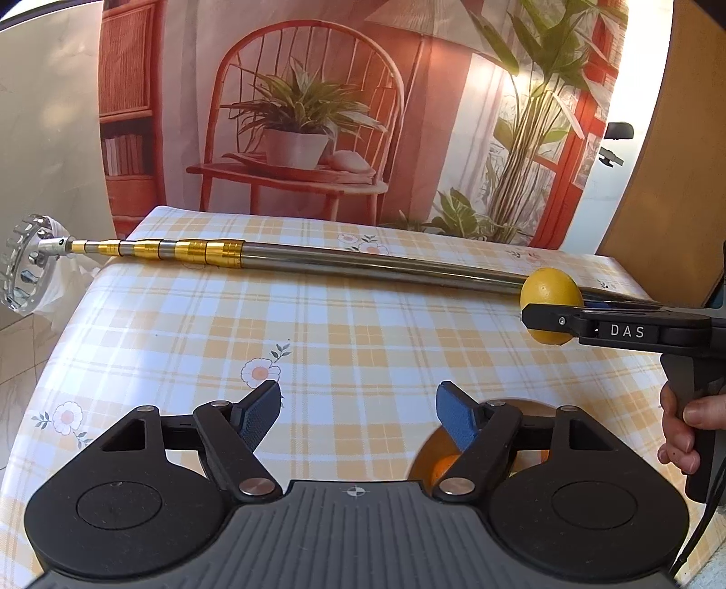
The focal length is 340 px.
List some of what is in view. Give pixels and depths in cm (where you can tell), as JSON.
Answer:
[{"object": "lemon", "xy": [551, 297], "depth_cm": 22.8}, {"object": "brownish round plate", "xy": [424, 458], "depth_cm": 19.5}, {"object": "orange fruit", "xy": [447, 464]}, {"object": "counter", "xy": [344, 326], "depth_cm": 31.3}]

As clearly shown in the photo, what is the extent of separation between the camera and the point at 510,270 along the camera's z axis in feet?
1.50

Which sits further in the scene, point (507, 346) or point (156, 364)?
point (507, 346)

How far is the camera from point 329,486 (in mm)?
61

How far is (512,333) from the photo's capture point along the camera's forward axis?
345 millimetres

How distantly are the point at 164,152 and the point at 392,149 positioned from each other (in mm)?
526

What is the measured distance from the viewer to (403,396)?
10.39 inches

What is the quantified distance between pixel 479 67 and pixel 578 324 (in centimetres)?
63.6

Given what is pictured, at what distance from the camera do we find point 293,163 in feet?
2.27

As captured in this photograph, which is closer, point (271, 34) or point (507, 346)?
point (507, 346)

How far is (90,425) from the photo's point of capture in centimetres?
18.4

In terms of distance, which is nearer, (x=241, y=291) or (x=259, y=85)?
(x=241, y=291)

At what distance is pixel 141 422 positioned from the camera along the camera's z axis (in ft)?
0.26

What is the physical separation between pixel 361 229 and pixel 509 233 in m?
0.49

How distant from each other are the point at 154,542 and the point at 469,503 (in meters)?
0.06

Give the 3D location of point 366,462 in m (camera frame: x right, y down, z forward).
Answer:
(0.007, 0.106, 0.215)

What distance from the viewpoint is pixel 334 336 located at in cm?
30.2

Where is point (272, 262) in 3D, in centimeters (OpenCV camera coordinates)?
(-8.8, -4.6, 34.8)
